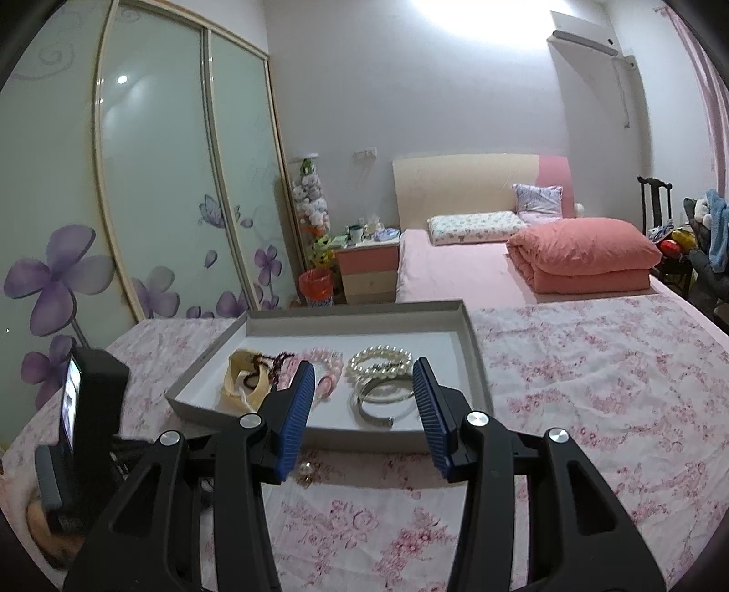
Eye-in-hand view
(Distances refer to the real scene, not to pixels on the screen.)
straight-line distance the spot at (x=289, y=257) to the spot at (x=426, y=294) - 1.38 m
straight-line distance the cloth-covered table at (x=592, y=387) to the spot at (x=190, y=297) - 1.44 m
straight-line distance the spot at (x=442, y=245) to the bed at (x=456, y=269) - 0.39 m
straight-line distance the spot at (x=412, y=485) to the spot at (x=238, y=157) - 1.88 m
